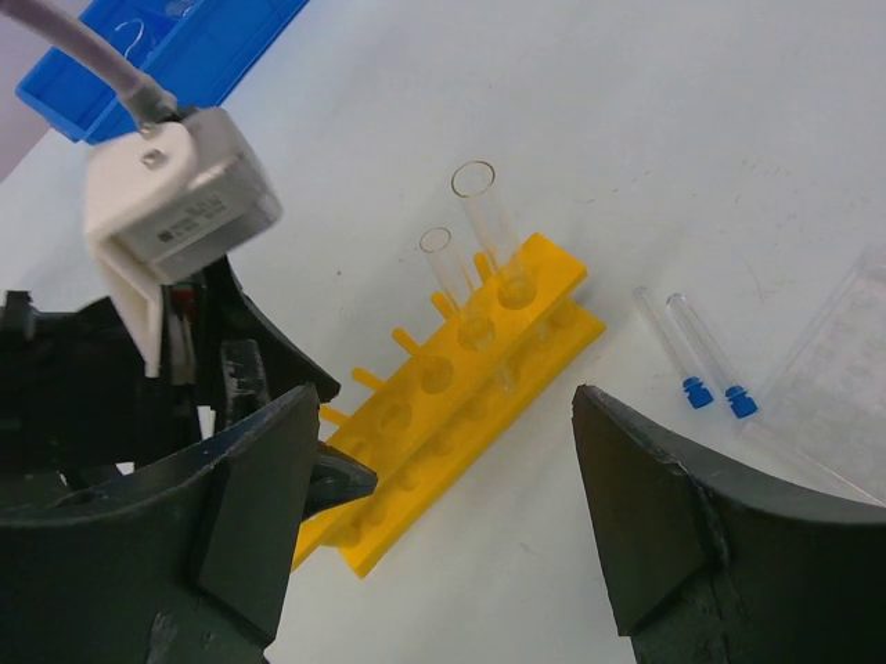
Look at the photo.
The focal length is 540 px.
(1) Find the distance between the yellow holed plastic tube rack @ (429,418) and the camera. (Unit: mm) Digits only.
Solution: 290
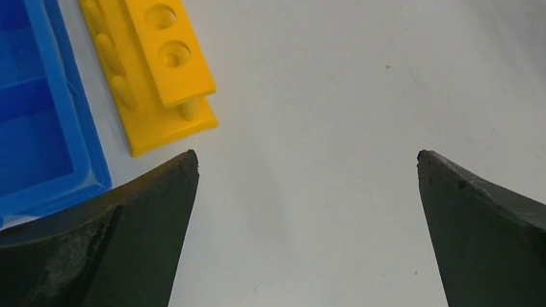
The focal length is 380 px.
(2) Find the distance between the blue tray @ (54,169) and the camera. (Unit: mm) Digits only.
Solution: 304
